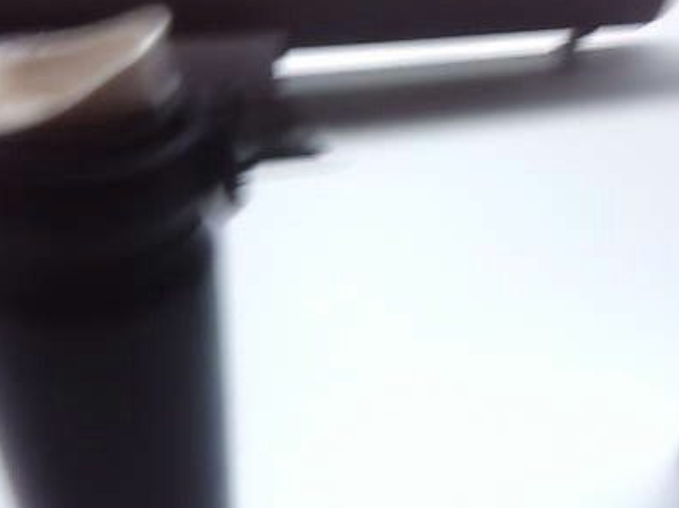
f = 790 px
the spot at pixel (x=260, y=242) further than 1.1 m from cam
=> Nope.
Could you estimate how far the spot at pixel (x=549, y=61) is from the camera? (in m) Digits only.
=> 0.784
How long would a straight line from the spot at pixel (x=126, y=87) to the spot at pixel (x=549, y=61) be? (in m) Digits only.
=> 0.685
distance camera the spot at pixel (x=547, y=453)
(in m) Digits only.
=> 0.361
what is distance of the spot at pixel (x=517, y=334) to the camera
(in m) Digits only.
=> 0.432
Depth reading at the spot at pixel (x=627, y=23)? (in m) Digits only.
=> 0.766
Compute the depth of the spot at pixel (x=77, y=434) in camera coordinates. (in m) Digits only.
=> 0.182
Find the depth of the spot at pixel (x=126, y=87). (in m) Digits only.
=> 0.164
